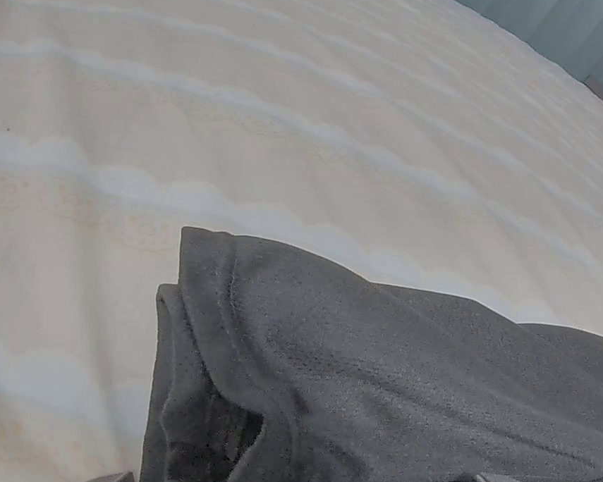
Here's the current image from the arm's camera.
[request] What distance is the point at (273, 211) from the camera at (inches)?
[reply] 5.6
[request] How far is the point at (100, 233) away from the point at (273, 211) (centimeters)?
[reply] 6.3
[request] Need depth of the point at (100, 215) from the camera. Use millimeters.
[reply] 113
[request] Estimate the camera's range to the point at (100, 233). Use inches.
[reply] 4.3
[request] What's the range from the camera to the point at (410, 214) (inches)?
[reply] 6.8
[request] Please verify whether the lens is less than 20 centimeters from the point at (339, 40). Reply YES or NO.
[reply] NO
